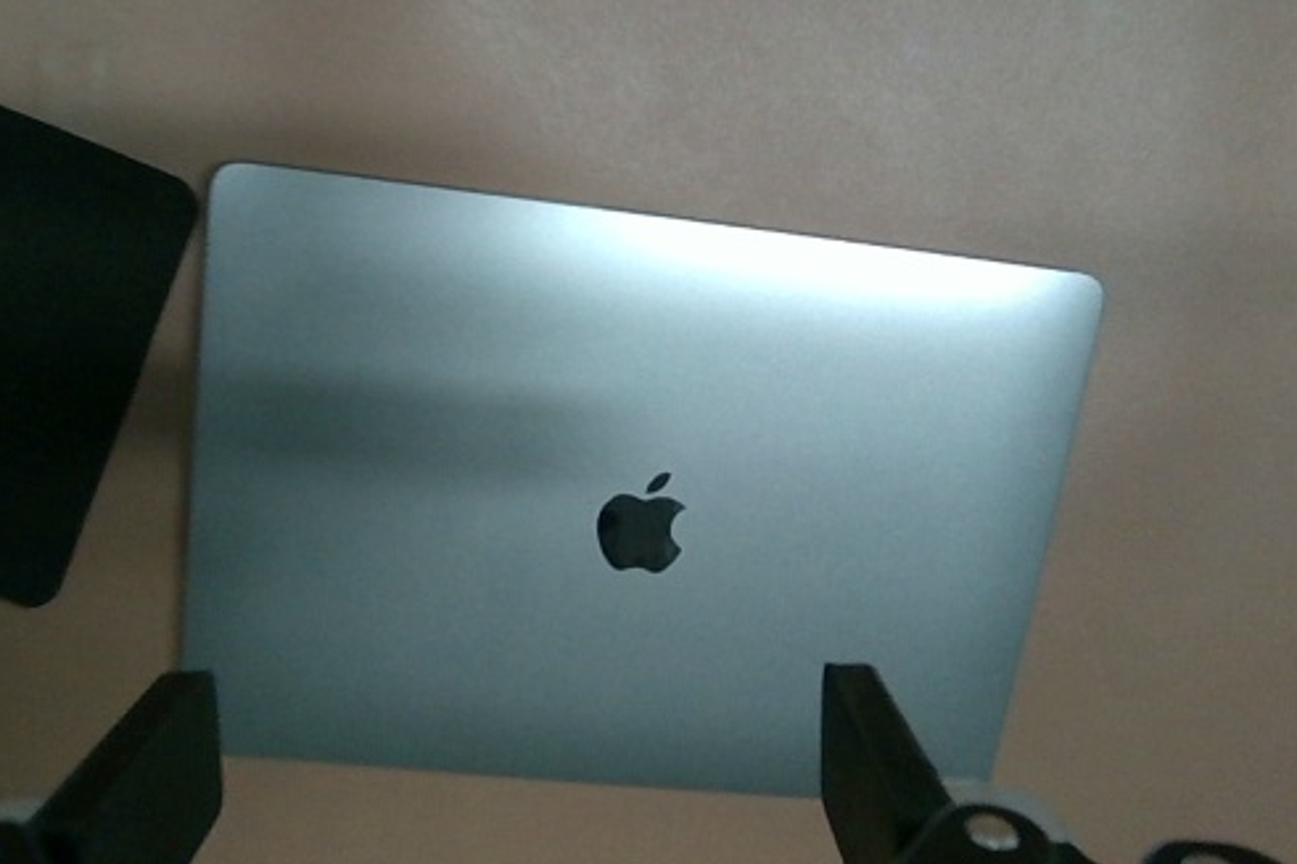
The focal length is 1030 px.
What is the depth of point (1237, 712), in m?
0.401
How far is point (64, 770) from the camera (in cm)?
36.7
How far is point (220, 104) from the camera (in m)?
0.327
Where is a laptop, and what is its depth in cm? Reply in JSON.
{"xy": [561, 482], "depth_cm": 35.3}
